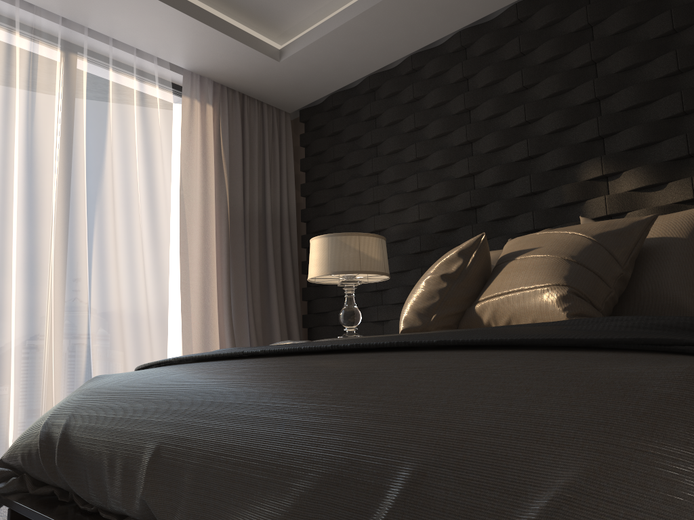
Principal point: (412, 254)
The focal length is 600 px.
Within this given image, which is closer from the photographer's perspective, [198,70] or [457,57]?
[457,57]

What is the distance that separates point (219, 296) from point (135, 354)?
0.65m

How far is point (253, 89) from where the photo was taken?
4.28 meters

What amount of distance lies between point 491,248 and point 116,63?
8.18ft

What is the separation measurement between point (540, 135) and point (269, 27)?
6.28 ft

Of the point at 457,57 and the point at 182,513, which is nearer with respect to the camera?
the point at 182,513

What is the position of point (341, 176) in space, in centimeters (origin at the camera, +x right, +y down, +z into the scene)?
(-50, -55, 425)

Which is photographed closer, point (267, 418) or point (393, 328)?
point (267, 418)

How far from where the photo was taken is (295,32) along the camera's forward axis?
389cm

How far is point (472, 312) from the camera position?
206 cm

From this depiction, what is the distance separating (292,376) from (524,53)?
2740 mm

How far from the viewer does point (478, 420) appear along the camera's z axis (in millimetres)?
704

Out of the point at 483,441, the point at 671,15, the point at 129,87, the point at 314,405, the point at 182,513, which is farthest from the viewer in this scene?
the point at 129,87

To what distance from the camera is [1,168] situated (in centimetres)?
296

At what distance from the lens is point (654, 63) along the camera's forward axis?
9.14 ft

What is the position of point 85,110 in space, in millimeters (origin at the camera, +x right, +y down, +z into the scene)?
(-1830, -802, 3332)

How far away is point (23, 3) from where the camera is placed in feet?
10.4

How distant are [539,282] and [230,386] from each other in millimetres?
1075

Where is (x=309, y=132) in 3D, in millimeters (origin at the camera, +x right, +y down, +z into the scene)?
(-790, -934, 4569)

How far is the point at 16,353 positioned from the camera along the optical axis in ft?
9.75

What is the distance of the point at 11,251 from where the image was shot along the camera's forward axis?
2916 mm

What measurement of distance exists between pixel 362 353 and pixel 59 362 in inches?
106

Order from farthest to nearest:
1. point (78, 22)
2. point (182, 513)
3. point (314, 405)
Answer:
point (78, 22), point (182, 513), point (314, 405)
